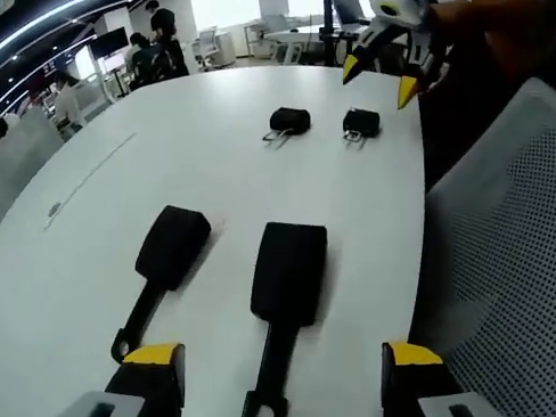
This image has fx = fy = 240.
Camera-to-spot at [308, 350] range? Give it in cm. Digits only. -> 15.0
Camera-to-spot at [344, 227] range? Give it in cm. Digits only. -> 21.9
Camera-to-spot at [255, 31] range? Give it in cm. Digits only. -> 346.6
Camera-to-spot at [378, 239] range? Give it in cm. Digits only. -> 20.4
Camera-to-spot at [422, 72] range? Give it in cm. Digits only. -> 24.5
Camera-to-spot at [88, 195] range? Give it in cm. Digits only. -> 33.7
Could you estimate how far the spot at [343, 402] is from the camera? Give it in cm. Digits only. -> 11.9
